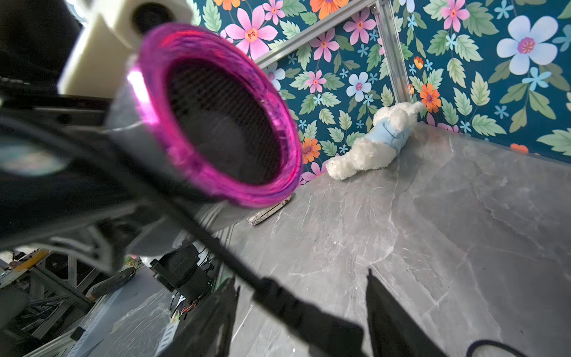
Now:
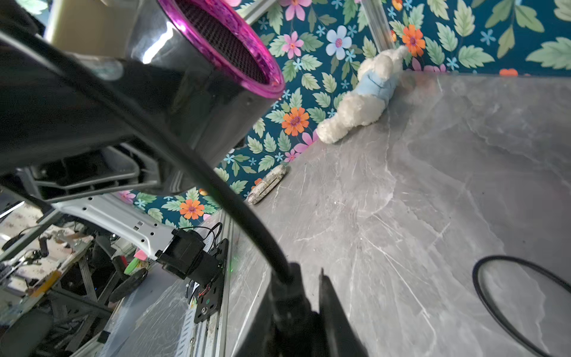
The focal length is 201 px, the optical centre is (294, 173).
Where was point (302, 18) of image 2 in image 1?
[328, 59]
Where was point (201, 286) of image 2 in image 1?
[187, 301]
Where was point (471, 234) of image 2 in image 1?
[468, 310]
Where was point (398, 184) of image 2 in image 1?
[400, 238]
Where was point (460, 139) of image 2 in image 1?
[466, 205]
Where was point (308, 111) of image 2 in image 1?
[320, 143]
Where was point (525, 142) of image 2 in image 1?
[530, 224]
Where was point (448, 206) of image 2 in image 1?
[448, 273]
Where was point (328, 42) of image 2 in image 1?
[349, 84]
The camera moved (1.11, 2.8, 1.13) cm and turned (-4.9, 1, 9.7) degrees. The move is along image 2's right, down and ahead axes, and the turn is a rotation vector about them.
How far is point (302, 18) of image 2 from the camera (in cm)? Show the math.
Same point in image 1: (328, 59)
Lens distortion: small, but non-square pixels can throw off triangulation
Estimated depth: about 59.8 cm
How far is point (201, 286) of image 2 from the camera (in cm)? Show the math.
Same point in image 1: (187, 301)
Lens distortion: small, but non-square pixels can throw off triangulation
Estimated depth: about 49.9 cm
